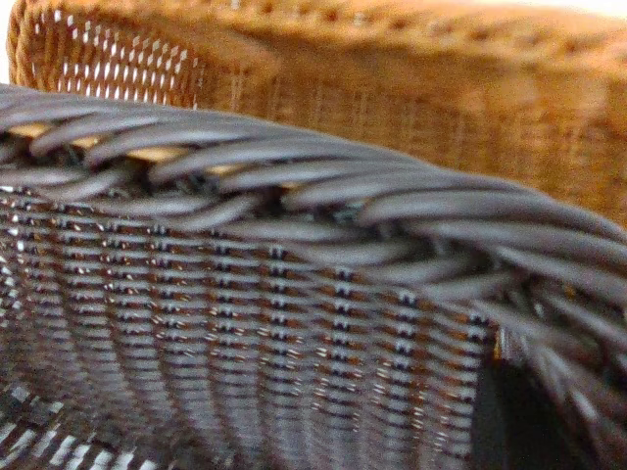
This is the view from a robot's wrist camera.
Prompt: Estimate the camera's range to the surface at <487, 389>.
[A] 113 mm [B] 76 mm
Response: A

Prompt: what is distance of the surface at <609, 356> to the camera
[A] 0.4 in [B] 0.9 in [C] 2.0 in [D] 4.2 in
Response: D

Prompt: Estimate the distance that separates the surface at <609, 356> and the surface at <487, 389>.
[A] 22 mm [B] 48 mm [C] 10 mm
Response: A

